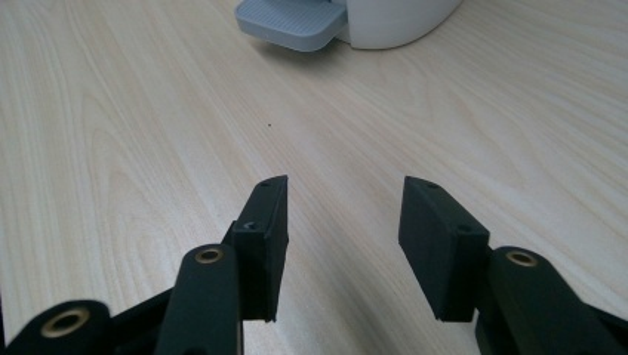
Q1. Tell me which of the spot at pixel (x=319, y=225) and the spot at pixel (x=532, y=58) sits nearer to the lens.
A1. spot at pixel (x=319, y=225)

Q2. Tell me which of the spot at pixel (x=142, y=36) and the spot at pixel (x=323, y=82) sits nearer to the lens.
A2. spot at pixel (x=323, y=82)

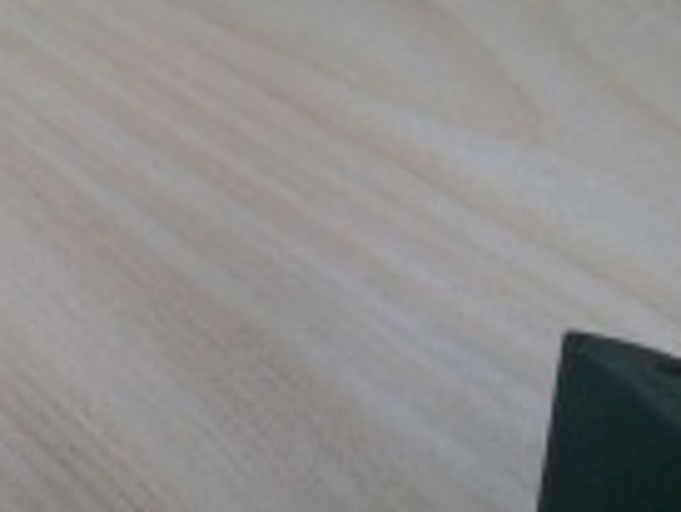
Q3. Tell me which of the spot at pixel (x=255, y=434) and the spot at pixel (x=260, y=191) sits nearer to the lens.
A3. spot at pixel (x=255, y=434)

